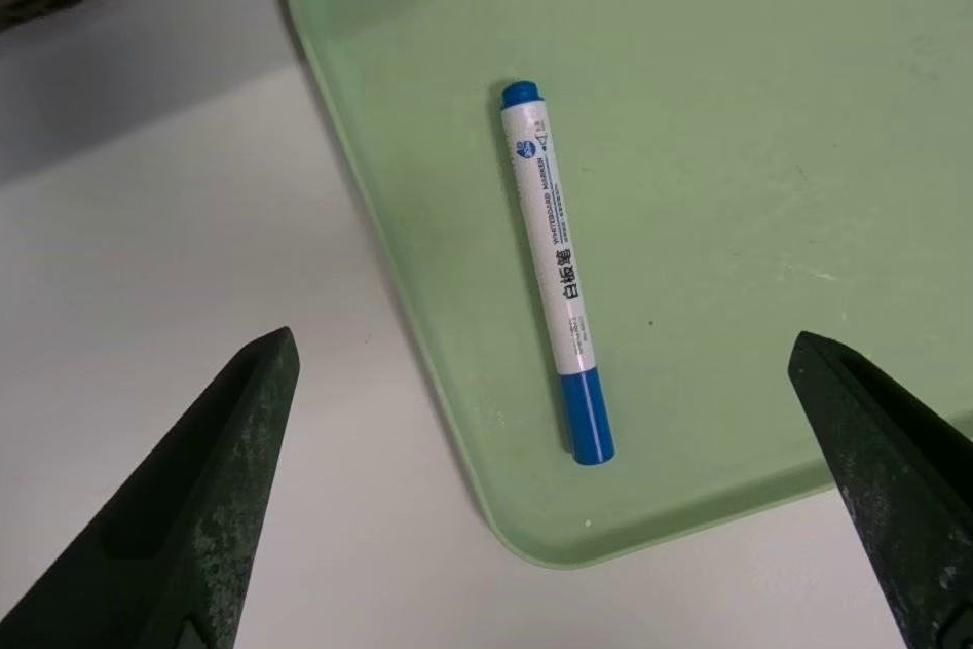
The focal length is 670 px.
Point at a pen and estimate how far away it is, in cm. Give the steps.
Position in the image: (559, 268)
Opposite edges: (517, 82), (594, 464)
Apparent span = √((594 - 517)² + (464 - 82)²) = 390 px
True span ≈ 14.4 cm
Depth = focal length × true span / apparent span = 670 × 14.4 / 390 = 24.7 cm
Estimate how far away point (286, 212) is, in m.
0.259
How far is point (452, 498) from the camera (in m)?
0.283
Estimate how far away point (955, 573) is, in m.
0.079
